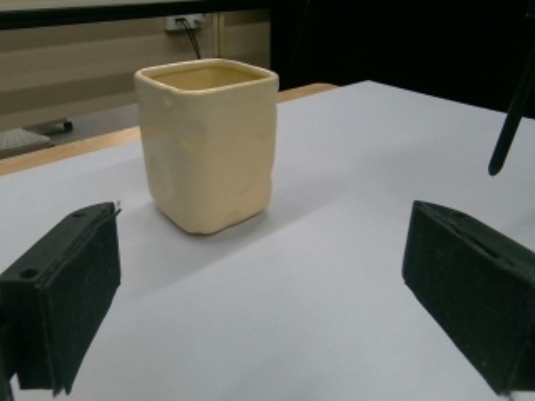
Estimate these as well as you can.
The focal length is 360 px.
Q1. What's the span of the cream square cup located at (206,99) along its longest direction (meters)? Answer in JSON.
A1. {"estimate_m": 0.134}

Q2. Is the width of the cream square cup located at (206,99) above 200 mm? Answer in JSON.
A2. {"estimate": false}

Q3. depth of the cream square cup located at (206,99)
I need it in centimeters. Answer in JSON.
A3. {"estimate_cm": 21.2}

